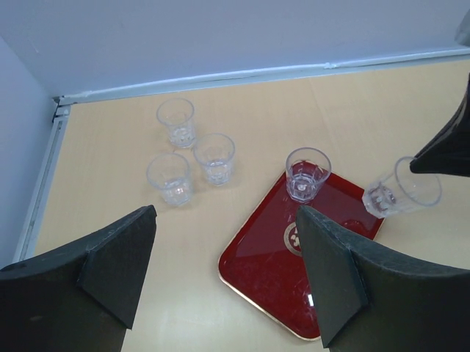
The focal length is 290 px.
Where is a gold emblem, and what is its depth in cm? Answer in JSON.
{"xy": [291, 237], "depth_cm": 42.5}
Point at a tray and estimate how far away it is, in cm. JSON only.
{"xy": [261, 267], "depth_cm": 40.3}
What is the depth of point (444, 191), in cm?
45.5
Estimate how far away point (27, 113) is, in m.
0.549
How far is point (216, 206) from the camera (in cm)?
46.0
